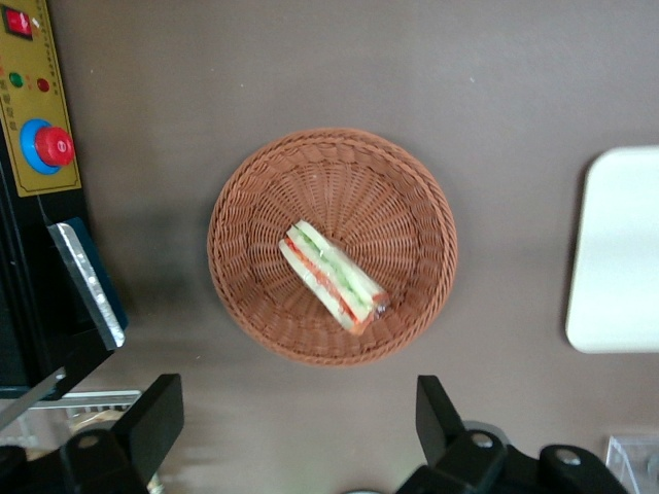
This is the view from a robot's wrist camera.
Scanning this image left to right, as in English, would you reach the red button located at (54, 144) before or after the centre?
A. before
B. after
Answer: A
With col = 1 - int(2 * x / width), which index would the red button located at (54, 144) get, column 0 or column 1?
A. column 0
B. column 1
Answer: B
